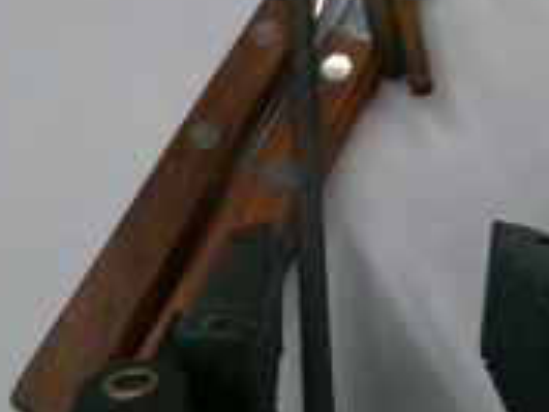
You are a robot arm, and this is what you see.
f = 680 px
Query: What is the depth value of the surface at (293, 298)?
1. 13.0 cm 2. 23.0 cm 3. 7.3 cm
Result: 1.
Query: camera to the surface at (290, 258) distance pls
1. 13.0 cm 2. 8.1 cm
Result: 1.
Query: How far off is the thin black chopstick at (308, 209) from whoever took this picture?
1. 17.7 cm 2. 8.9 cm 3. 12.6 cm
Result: 3.
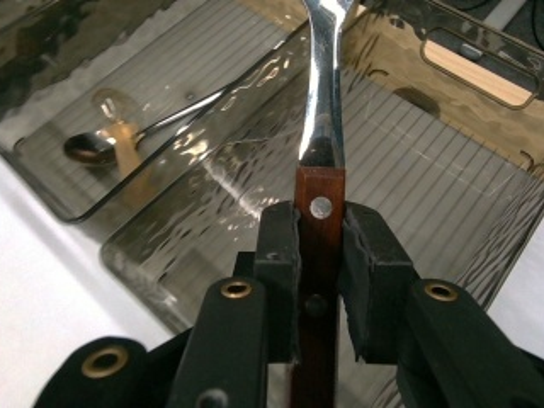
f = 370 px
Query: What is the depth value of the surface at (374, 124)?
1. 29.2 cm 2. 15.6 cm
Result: 1.
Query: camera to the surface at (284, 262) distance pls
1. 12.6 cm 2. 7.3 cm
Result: 2.
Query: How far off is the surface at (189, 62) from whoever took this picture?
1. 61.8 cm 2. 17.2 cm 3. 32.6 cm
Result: 3.
